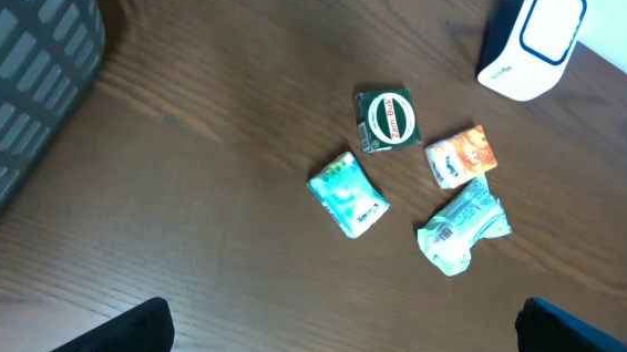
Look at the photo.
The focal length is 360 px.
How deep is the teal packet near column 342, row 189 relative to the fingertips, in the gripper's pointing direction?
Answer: 25.0 centimetres more.
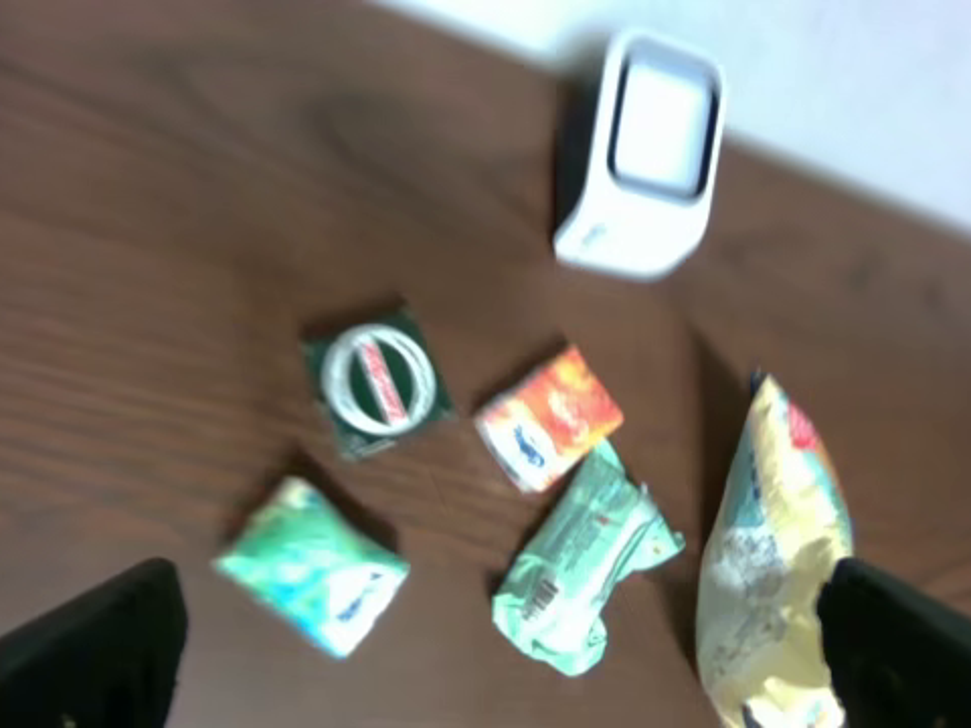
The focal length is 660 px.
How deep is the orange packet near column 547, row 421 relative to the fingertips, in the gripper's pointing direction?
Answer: 24.7 centimetres more.
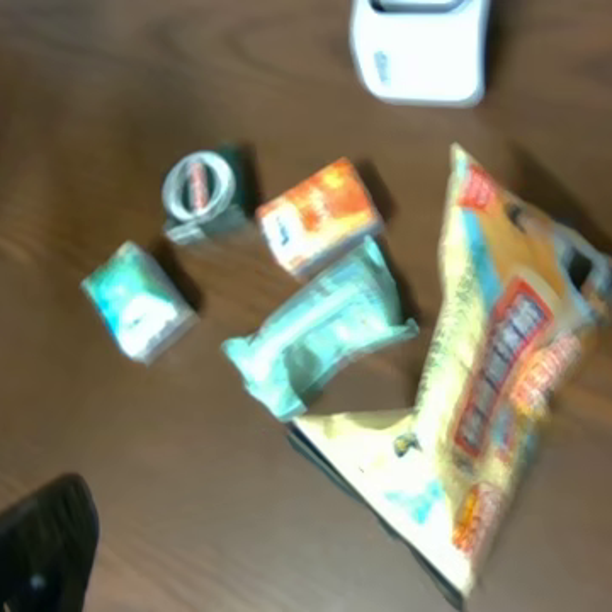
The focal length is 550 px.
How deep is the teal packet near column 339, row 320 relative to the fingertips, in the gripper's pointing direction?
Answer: 23.0 centimetres more.
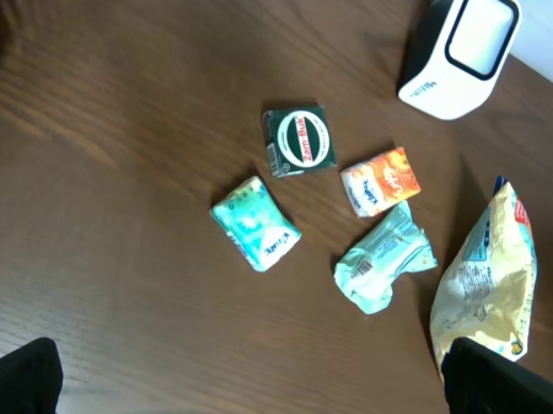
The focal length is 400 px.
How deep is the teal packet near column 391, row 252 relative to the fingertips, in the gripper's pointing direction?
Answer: 27.5 centimetres more.
